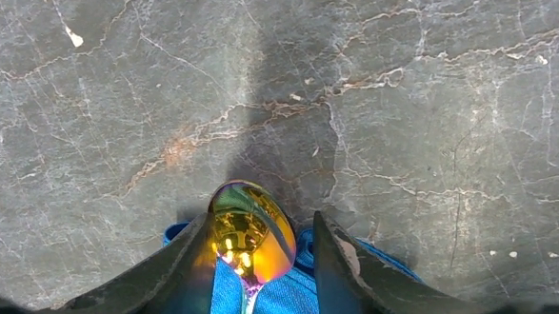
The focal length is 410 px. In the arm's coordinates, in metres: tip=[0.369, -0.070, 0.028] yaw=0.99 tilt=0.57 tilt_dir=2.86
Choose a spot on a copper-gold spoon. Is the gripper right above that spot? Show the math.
Copper-gold spoon: pixel (250, 231)
Spot straight below the gripper: (264, 218)
Gap right in the picture ≈ -0.004 m
Gap up in the picture ≈ -0.004 m
Picture right, in the arm's axes = (cos(yaw), sin(yaw)) = (cos(0.99), sin(0.99)) = (0.549, 0.836)
Picture up, in the arm's axes = (-sin(yaw), cos(yaw)) = (-0.836, 0.549)
Move = gap right × picture right + gap up × picture up = -0.004 × (0.549, 0.836) + (-0.004) × (-0.836, 0.549) = (0.001, -0.006) m
Goal = tip + move = (0.369, -0.070) + (0.001, -0.006) = (0.370, -0.076) m
Length of the move = √(0.001² + (-0.006)²) = 0.006 m
Lined up (within 0.02 m)? 0.006 < 0.02, so yes
